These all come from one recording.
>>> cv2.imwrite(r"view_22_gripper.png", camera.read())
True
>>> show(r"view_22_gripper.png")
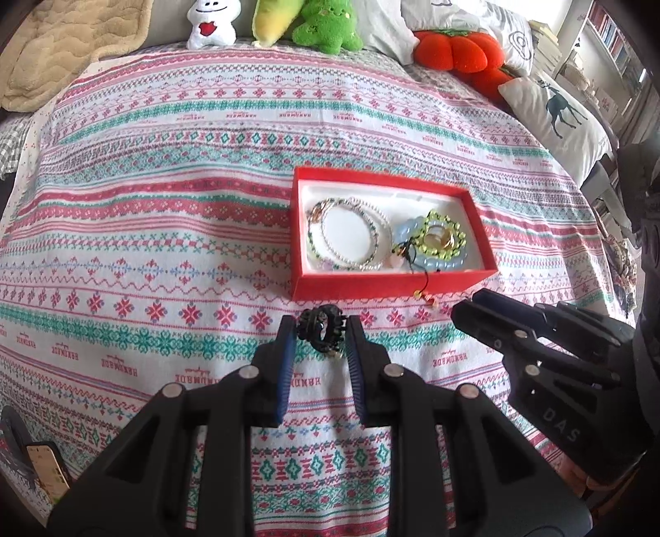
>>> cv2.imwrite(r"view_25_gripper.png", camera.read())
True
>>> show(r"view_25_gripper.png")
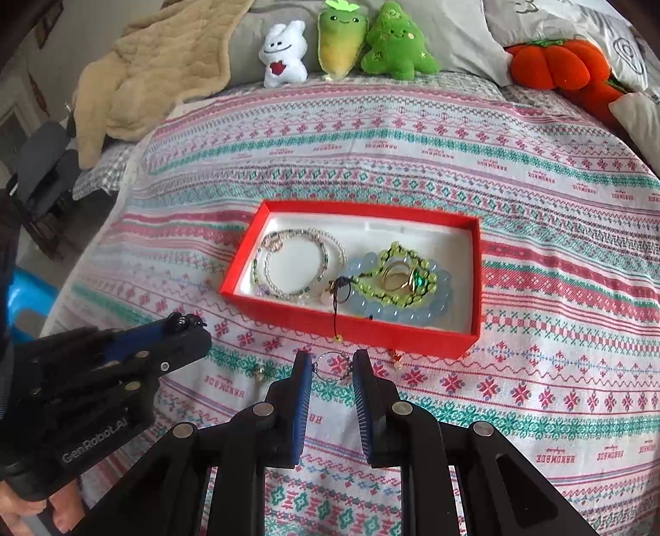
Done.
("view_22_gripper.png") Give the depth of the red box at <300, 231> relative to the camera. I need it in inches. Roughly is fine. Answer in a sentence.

As far as I can tell, the red box at <300, 231> is 7 in from the camera.

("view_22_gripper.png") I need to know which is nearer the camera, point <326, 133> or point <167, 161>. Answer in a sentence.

In the depth comparison of point <326, 133> and point <167, 161>, the closer one is point <167, 161>.

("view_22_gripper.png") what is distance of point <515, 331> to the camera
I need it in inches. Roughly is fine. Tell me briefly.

Point <515, 331> has a depth from the camera of 4 in.

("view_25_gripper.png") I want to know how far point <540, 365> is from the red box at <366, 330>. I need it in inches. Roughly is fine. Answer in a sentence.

Between point <540, 365> and the red box at <366, 330>, the distance is 6 in.

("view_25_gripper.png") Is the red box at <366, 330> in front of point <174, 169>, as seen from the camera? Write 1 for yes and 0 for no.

1

